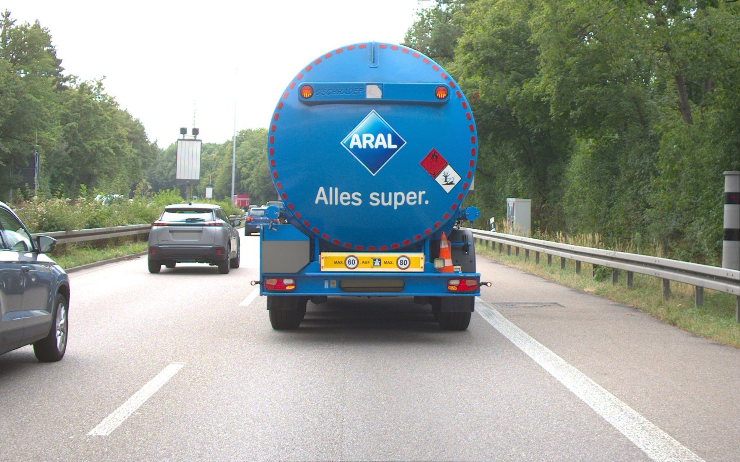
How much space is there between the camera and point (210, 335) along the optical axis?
15690 millimetres

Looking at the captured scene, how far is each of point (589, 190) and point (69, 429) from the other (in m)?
40.0

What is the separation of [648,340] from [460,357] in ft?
9.62

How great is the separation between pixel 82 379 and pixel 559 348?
5.47 meters

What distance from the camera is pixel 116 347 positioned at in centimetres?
1436

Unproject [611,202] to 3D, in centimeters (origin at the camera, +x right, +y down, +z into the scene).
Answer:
(782, -76, 4236)

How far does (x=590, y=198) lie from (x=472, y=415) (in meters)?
37.8

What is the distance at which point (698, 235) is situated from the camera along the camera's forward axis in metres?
30.1

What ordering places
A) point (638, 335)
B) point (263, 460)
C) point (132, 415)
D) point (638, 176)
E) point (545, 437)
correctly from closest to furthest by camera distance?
point (263, 460) < point (545, 437) < point (132, 415) < point (638, 335) < point (638, 176)

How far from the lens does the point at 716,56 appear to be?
90.0 ft

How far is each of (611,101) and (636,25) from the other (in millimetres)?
6861

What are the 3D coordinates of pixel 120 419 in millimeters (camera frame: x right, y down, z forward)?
(-1784, 1383, 9530)

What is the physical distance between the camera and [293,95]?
46.4ft

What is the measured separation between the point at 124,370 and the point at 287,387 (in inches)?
73.5

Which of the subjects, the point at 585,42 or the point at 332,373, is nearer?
the point at 332,373

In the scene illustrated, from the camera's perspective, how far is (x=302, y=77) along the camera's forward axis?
14.1 m

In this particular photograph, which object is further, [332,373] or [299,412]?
[332,373]

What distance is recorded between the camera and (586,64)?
3776 centimetres

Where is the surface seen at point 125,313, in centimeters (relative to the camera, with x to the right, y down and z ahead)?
(-345, 124, 1881)

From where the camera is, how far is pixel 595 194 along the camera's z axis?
152 ft

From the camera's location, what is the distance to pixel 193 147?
70.0m

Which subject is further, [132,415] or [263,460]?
[132,415]

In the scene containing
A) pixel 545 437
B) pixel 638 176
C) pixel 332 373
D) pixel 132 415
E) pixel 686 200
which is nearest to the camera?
pixel 545 437
